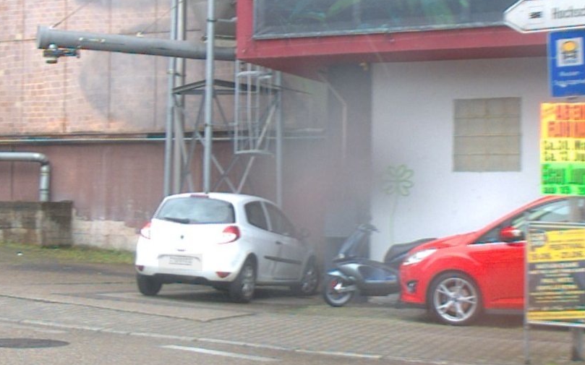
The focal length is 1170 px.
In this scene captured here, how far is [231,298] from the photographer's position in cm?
1657

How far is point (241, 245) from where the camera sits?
1646 cm

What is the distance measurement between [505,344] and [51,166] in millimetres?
17922

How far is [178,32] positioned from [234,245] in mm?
9657

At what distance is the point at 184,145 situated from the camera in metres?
25.1

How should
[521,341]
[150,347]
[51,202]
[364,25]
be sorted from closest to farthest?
[150,347] < [521,341] < [364,25] < [51,202]

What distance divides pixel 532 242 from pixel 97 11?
736 inches

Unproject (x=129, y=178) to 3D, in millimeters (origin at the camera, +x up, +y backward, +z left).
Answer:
(93, -27239, 3806)

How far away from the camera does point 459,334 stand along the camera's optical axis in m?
12.7

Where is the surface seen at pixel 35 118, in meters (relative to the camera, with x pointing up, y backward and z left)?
(1.49, -28.61, 6.31)

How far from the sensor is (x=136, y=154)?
88.9ft

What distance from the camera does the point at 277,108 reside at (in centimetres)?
2440

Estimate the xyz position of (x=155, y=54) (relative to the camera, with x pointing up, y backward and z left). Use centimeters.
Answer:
(245, -2338, 275)

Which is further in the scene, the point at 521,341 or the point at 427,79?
the point at 427,79

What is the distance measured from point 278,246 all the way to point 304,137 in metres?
7.96

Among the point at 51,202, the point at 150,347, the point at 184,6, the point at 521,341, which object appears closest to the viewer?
the point at 150,347

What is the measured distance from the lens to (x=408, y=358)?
37.0 ft

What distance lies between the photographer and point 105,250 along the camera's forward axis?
88.9 ft

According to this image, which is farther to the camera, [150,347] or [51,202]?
[51,202]

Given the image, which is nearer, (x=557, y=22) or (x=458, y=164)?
(x=557, y=22)

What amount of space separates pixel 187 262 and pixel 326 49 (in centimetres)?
344

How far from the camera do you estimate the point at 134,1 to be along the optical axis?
27482 mm

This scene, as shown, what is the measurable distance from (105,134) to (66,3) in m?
3.41
